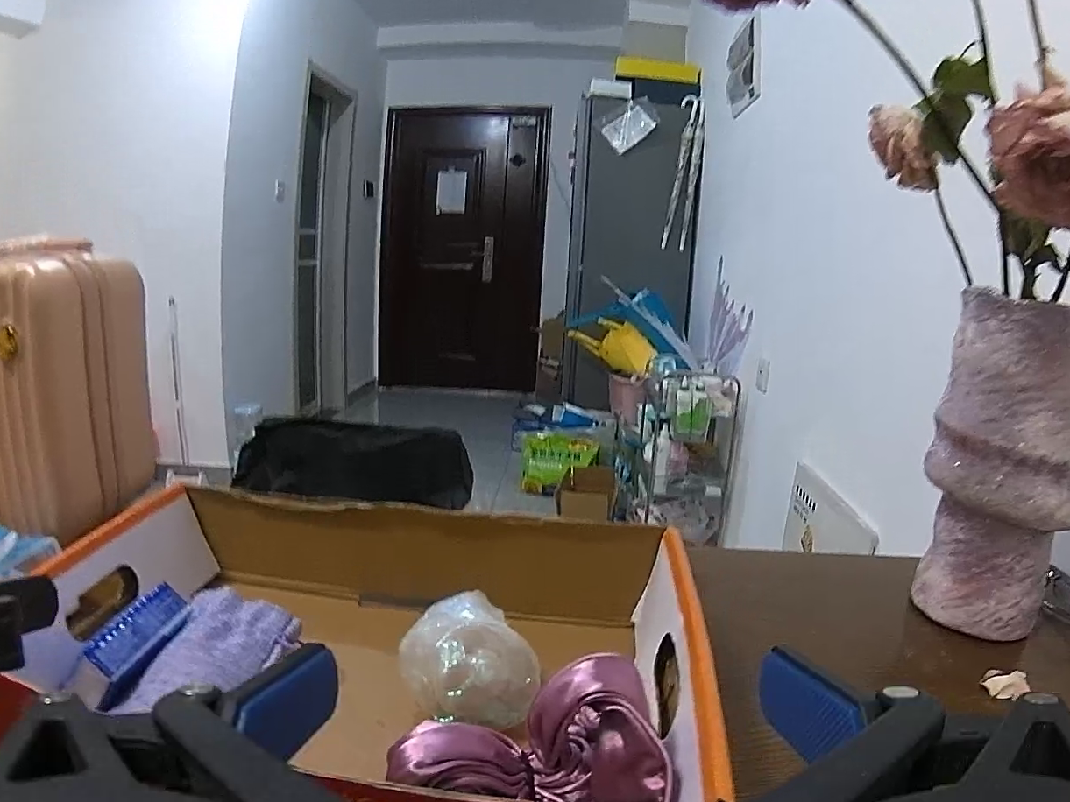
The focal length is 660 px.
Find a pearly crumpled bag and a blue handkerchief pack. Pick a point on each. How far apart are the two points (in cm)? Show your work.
Pearly crumpled bag: pixel (467, 658), depth ≈ 27.9 cm
Blue handkerchief pack: pixel (130, 636), depth ≈ 26.6 cm
Difference in the image plane ≈ 16.9 cm
Depth difference = 27.9 - 26.6 = 1.3 cm
Total distance = √(difference in the image plane² + depth difference²) = √(16.9² + 1.3²) = 16.9 cm
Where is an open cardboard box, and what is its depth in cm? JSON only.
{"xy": [428, 540], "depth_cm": 39.7}
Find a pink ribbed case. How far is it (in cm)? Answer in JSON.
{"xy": [7, 400], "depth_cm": 36.1}
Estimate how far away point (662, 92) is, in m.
2.592
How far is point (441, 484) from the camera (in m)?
1.208
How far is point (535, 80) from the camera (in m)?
3.927
